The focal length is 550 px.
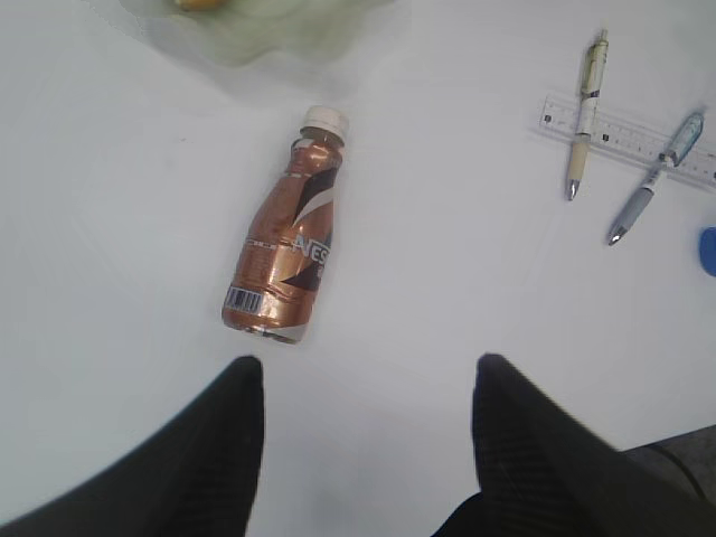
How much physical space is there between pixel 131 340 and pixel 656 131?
0.441 meters

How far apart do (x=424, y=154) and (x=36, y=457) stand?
347mm

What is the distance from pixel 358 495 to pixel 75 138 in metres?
0.327

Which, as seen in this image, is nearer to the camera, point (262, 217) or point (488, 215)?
point (262, 217)

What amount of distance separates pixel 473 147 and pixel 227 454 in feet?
1.257

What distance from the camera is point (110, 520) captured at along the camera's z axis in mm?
64

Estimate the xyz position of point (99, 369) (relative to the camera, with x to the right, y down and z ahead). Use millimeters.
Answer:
(-179, 82, 382)

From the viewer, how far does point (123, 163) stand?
0.403m

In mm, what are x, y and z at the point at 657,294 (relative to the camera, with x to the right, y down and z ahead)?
(238, 35, 444)

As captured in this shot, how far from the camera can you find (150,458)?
80mm

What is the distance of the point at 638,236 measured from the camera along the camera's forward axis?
44.8 centimetres

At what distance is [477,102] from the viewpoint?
44.4 cm

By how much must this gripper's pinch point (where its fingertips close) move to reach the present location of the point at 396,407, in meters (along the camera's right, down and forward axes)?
(0.026, 0.084, 0.286)

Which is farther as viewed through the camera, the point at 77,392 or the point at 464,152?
the point at 464,152

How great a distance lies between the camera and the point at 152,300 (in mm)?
393

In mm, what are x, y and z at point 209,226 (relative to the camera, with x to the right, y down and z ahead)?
(-109, -18, 405)

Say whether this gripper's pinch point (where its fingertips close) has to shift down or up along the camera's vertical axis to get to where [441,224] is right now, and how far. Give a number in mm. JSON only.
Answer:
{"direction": "up", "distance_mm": 52}

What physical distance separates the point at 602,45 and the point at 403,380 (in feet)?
1.037

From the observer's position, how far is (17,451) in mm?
369

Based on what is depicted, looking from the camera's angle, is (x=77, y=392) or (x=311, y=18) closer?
(x=77, y=392)

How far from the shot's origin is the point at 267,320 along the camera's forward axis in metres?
0.346

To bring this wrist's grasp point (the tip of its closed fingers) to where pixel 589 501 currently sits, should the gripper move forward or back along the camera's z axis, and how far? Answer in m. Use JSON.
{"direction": "back", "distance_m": 0.053}

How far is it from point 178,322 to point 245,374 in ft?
1.009

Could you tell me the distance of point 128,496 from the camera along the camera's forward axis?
0.070 metres

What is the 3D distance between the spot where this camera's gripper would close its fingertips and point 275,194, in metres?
0.268
